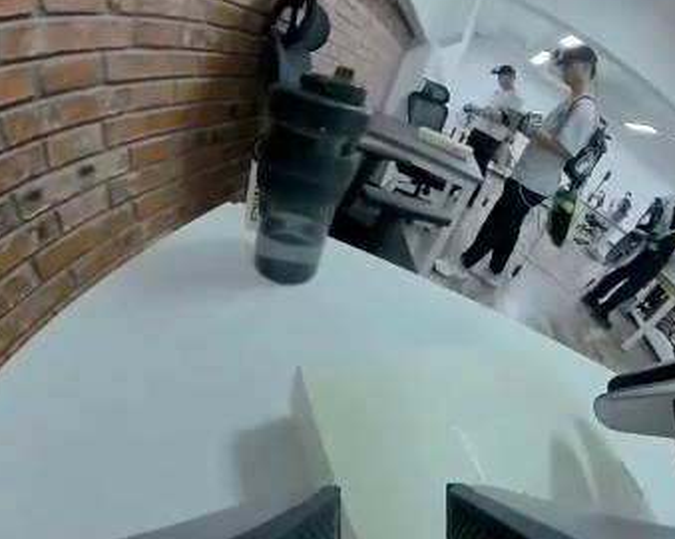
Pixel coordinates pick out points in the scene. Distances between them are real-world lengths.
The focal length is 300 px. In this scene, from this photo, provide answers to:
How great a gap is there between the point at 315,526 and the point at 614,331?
358.0 cm

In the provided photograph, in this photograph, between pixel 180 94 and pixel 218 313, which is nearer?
pixel 218 313

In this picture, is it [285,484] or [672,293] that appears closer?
[285,484]

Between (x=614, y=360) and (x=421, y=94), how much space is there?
277.0 centimetres

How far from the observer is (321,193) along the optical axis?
27.3 cm

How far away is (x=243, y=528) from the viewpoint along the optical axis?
0.059m

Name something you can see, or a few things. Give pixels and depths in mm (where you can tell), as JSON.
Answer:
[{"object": "dark lidded bottle", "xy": [297, 178], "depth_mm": 259}, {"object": "slab", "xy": [417, 436]}, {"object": "brick wall", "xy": [0, 80]}]

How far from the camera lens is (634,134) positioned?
3329 mm

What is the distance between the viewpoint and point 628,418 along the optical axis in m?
0.121

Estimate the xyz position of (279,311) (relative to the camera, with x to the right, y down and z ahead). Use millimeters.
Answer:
(-56, 39, 291)

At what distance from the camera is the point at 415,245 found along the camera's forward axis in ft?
7.381

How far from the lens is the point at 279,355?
0.248 m

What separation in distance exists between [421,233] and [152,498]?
2.530 m

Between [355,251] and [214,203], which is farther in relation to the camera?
[214,203]

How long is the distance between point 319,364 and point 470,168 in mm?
1530

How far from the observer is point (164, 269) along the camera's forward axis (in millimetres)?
299

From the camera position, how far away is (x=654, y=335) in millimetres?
2224

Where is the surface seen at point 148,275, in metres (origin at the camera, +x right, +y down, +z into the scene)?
(-0.187, -0.001, 0.287)
